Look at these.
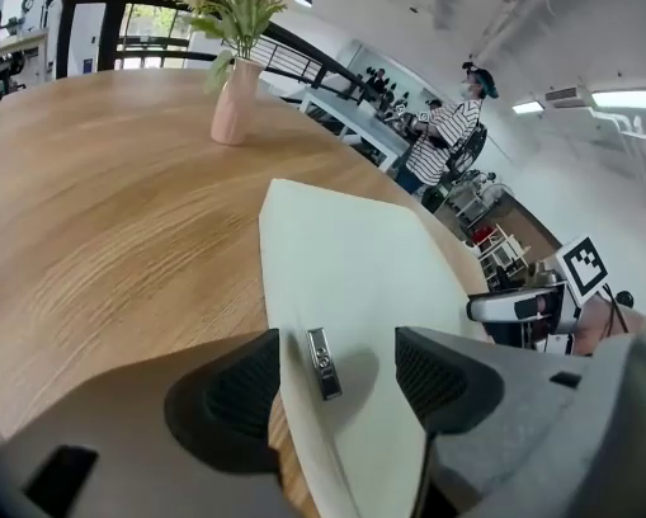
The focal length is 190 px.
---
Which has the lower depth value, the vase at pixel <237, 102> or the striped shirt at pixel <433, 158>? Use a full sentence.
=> From the camera's viewpoint, the closer of the vase at pixel <237, 102> and the striped shirt at pixel <433, 158> is the vase.
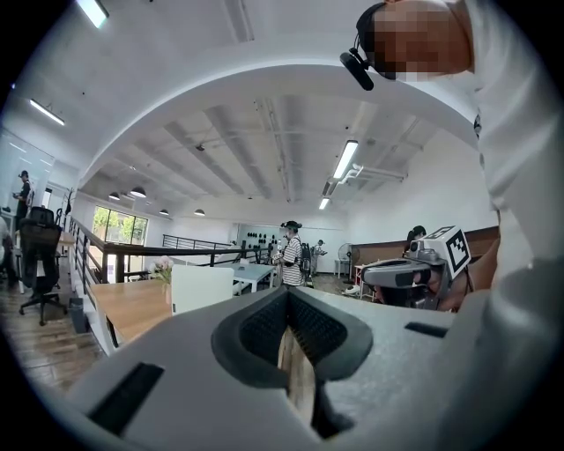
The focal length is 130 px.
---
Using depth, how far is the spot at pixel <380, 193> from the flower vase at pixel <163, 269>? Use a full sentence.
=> The distance of the spot at pixel <380, 193> from the flower vase at pixel <163, 269> is about 4770 mm.
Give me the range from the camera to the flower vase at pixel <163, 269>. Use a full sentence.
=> The flower vase at pixel <163, 269> appears at a camera distance of 602 mm.
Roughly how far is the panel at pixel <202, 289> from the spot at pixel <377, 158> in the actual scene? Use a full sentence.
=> Taking depth into account, the panel at pixel <202, 289> and the spot at pixel <377, 158> are 3734 mm apart.
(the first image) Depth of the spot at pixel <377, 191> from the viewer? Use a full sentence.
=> Relative to the camera, the spot at pixel <377, 191> sits at a depth of 434 mm.
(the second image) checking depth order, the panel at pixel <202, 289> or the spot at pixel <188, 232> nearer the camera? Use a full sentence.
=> In the comparison between the panel at pixel <202, 289> and the spot at pixel <188, 232>, the closer to the camera is the panel at pixel <202, 289>.
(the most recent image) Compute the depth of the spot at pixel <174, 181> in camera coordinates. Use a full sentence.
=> The range from the camera to the spot at pixel <174, 181> is 4974 mm.
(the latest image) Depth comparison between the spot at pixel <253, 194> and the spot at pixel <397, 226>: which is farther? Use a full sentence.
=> For the spot at pixel <253, 194> versus the spot at pixel <397, 226>, the deeper object is the spot at pixel <253, 194>.
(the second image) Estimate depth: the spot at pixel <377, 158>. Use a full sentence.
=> The camera's distance to the spot at pixel <377, 158> comes out to 2563 mm.
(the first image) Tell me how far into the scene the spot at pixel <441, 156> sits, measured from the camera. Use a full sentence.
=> The spot at pixel <441, 156> lies at roughly 1086 mm from the camera.
